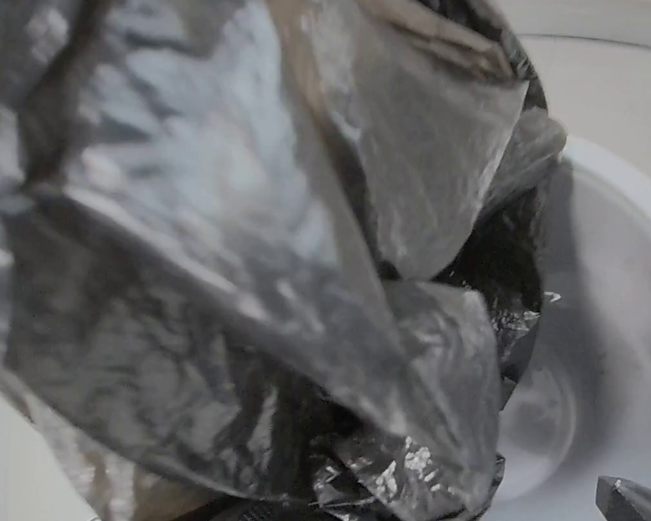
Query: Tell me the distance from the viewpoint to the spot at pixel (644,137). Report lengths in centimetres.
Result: approximately 29.3 centimetres
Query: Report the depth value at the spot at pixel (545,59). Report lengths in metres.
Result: approximately 0.433 metres
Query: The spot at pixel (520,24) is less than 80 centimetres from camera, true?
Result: yes
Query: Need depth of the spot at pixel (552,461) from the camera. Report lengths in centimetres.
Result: approximately 18.2 centimetres
